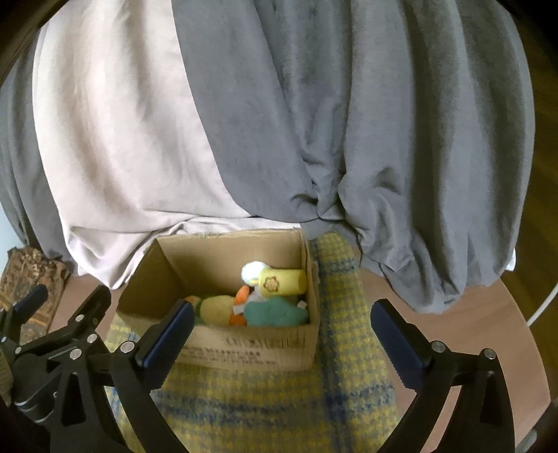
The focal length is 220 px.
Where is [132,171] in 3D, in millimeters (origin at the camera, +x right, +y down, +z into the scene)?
(-289, -126, 320)

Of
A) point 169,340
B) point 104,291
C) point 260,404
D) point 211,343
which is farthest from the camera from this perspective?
point 260,404

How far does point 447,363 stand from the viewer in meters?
0.05

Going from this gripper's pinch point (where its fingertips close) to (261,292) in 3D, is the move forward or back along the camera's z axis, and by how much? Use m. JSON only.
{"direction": "forward", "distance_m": 0.143}

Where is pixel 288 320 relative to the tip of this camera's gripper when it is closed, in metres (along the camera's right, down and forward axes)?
(0.003, 0.059, 0.110)

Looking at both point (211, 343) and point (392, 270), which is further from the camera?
point (392, 270)

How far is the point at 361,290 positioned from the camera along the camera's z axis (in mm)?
375

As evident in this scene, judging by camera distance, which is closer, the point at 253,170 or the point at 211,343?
the point at 211,343

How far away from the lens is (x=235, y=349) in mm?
206

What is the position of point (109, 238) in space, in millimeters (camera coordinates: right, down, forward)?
(-393, 0, 367)

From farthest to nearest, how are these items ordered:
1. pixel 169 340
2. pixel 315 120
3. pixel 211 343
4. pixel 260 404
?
pixel 315 120 > pixel 260 404 > pixel 211 343 > pixel 169 340

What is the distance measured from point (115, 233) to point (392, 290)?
599mm

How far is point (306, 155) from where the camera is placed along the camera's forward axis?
34.3 cm

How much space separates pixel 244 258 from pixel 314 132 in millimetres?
239

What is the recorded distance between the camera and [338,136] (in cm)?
35.9

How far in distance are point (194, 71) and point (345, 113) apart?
291 mm

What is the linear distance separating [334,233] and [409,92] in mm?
366

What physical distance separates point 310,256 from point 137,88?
37.8cm

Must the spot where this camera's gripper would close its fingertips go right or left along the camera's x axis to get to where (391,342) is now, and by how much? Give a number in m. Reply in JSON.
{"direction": "right", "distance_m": 0.046}

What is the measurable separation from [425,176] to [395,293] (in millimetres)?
233

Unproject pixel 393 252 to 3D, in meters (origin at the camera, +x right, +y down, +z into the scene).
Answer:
(0.208, 0.027, 0.374)

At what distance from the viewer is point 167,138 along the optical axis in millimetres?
315

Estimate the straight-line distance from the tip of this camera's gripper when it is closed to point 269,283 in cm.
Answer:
14.0

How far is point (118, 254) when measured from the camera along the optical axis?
1.232 ft

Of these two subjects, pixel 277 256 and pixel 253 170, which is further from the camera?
pixel 253 170

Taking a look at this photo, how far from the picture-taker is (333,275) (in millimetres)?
411

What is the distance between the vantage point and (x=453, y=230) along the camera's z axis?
26.6cm
